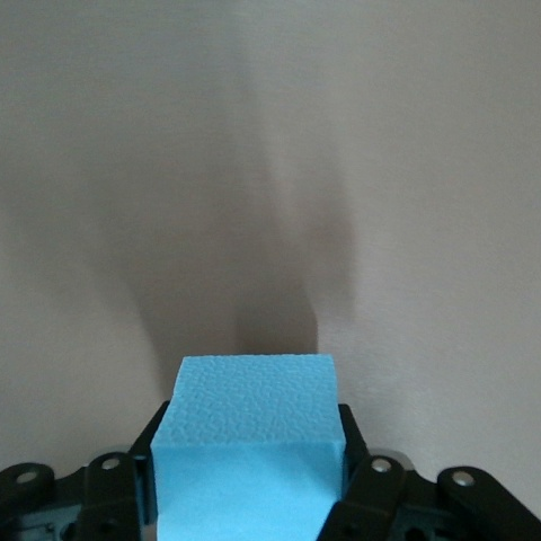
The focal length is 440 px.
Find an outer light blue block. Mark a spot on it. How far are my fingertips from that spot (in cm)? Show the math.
Where the fingertips would meet: pixel (255, 440), depth ≈ 16.4 cm
Outer light blue block: pixel (248, 444), depth ≈ 12.5 cm
Forward = object depth - fingertip depth = 12.5 - 16.4 = -3.9 cm
Right of the fingertips ≈ 0.0 cm
Down from the fingertips ≈ -1.4 cm
Straight-line distance = sqrt(forward^2 + right^2 + down^2) = sqrt((-3.9)^2 + 0.0^2 + (-1.4)^2) = 4.1 cm
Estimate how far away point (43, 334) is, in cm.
18.9
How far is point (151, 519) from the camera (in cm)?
12.6
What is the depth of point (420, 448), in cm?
20.8
